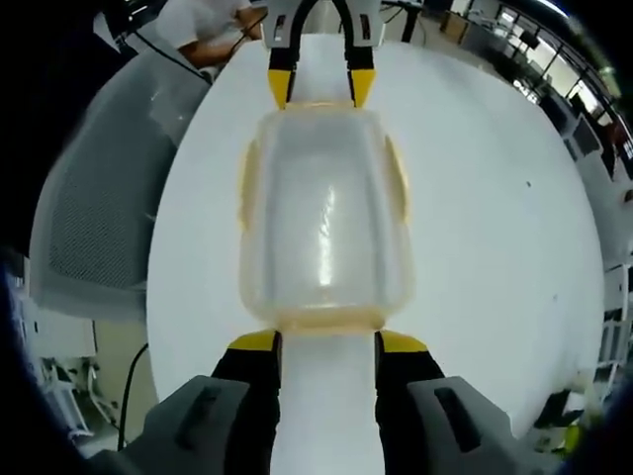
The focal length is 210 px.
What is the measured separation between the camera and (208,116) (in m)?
0.253

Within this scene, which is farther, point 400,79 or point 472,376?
point 400,79

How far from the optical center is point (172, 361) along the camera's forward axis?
0.157 m

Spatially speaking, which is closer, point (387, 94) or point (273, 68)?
point (273, 68)

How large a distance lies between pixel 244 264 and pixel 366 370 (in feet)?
0.500

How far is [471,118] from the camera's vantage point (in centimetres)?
26.3

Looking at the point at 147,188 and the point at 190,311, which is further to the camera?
the point at 147,188

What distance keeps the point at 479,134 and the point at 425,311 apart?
31.0 centimetres

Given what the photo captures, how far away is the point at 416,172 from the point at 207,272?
0.256 m

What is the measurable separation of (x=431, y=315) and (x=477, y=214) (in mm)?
138

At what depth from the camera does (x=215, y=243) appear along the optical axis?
19.5 cm

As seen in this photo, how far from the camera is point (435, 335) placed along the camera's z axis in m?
0.171

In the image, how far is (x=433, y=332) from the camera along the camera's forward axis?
0.564 ft

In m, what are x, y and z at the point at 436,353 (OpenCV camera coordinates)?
(0.112, 0.114, 0.166)

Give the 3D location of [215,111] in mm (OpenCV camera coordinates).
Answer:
(-176, -207, 255)

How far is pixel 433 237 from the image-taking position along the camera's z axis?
0.652 feet

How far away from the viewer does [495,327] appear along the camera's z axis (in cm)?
17.0
